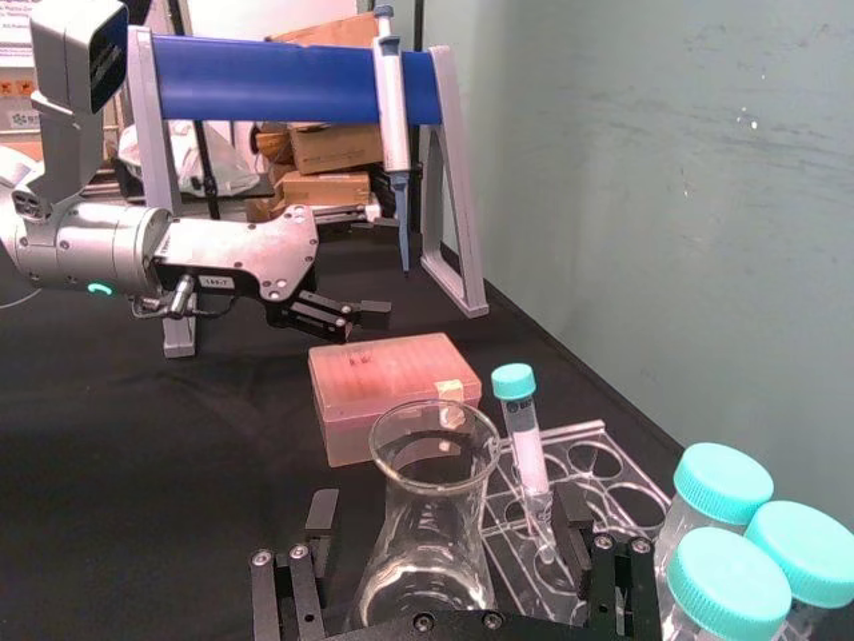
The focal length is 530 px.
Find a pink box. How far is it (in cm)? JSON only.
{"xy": [360, 379], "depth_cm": 38.2}
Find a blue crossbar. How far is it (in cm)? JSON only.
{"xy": [211, 79], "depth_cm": 45.4}
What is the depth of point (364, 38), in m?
1.745
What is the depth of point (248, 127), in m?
2.383
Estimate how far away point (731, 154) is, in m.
0.732
